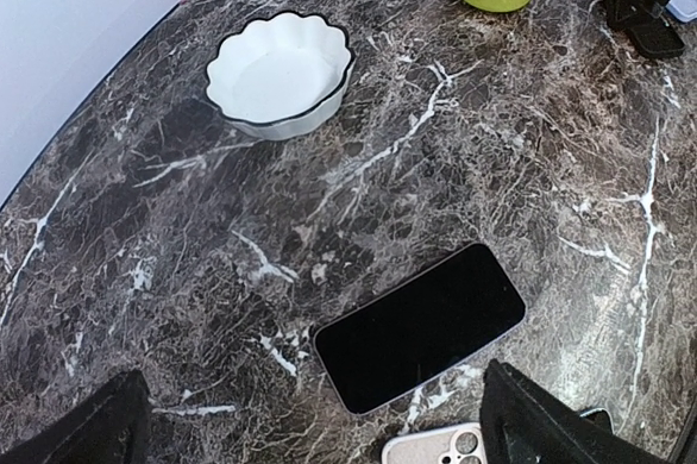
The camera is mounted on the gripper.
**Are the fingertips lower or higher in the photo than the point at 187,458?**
higher

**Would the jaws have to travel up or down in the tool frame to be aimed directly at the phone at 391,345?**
down

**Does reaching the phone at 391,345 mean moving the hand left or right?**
right

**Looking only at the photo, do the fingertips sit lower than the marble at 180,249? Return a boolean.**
true

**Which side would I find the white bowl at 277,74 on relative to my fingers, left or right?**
left

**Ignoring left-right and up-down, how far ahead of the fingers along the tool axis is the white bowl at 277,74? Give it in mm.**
342 mm

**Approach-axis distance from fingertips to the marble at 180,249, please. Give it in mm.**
223 mm

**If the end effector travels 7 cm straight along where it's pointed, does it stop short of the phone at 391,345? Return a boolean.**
true

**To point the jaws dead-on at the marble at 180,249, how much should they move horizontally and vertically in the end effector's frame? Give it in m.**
0.113 m to the left, 0.105 m down

